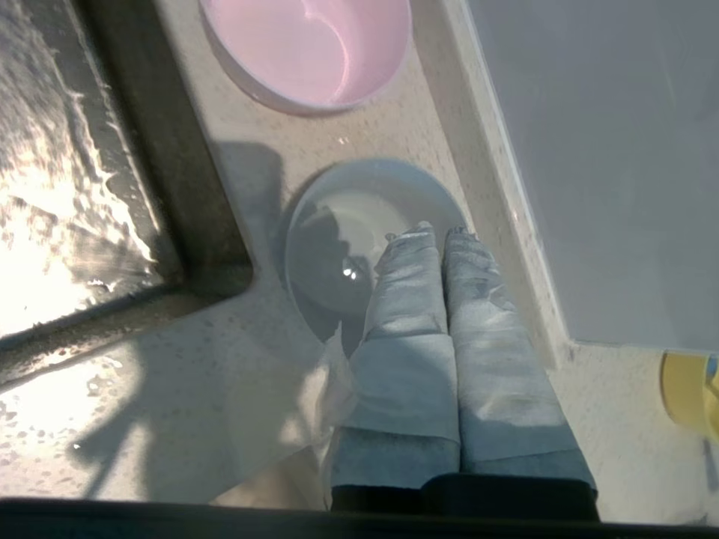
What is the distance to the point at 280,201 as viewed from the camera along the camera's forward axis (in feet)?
1.034

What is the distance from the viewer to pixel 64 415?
25.2cm

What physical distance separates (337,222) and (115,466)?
189 millimetres

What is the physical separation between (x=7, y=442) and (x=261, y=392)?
0.403 ft

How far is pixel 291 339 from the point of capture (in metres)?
0.307

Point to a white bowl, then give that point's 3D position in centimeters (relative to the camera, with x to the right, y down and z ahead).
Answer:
[335,239], at (-1.5, -2.0, 32.8)

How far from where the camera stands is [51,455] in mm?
248

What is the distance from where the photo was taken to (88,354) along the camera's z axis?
266 millimetres

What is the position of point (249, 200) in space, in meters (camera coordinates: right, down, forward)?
(-0.069, -0.044, 0.308)

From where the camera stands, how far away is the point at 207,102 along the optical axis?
0.999 ft

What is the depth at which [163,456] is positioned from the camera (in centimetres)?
26.7

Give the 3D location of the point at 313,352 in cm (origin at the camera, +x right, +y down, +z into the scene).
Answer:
(-2.9, 5.3, 31.2)

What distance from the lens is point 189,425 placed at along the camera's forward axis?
275 millimetres

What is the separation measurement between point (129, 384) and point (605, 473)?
1.223 feet

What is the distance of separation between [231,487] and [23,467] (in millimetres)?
102

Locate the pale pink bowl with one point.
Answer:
[309,45]
